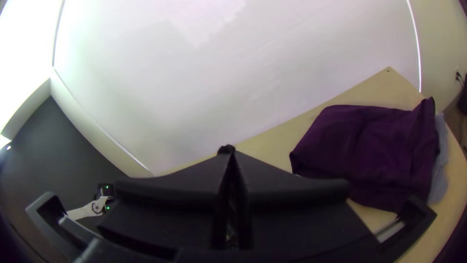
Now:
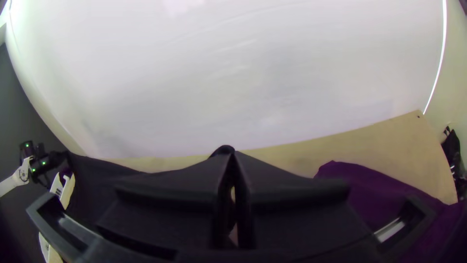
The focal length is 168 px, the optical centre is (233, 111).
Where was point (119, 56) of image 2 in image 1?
[194, 87]
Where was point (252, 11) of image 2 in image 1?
[267, 46]
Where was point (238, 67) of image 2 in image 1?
[269, 78]
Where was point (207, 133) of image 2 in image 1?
[261, 125]
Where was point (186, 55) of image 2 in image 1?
[239, 79]
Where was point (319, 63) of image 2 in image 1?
[313, 62]
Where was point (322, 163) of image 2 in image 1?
[325, 114]
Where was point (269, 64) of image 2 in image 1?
[285, 72]
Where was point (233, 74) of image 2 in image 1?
[268, 83]
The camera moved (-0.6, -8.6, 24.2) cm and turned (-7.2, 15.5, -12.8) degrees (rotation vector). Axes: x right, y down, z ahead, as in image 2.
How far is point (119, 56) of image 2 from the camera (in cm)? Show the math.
Match in image 1: (194, 87)
Lens distortion: too large to triangulate
Depth by eye ≈ 32.0 cm
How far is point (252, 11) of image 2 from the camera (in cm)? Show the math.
Match in image 1: (267, 46)
Lens distortion: too large to triangulate
Depth by eye ≈ 24.9 cm
